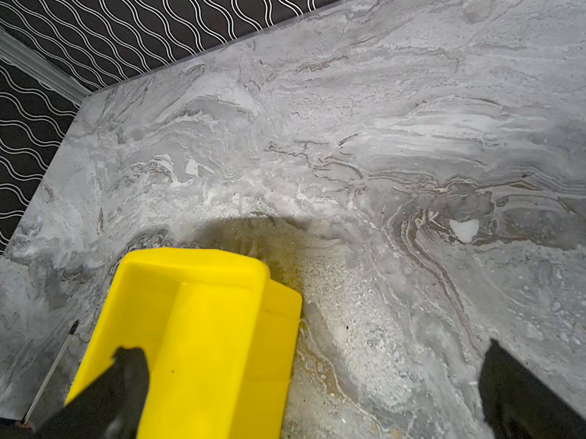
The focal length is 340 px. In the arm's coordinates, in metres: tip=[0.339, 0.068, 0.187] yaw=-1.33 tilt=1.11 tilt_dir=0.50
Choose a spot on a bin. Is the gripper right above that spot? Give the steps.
Bin: at (205, 352)
Where the gripper would land: (435, 391)
Gap right in the image: about -0.210 m
Gap up in the image: about 0.035 m
Image right, in the arm's axes = (cos(yaw), sin(yaw)) = (cos(-1.33), sin(-1.33)) = (0.238, -0.971)
Image up, in the arm's axes = (-sin(yaw), cos(yaw)) = (0.971, 0.238)
Move = gap right * image right + gap up * image up = -0.210 * (0.238, -0.971) + 0.035 * (0.971, 0.238) = (-0.016, 0.212) m
Goal = tip + move = (0.339, 0.068) + (-0.016, 0.212) = (0.323, 0.280) m
Length of the move = sqrt((-0.016)^2 + 0.212^2) = 0.213 m
Lined up (within 0.02 m)? 0.213 >= 0.02, so no
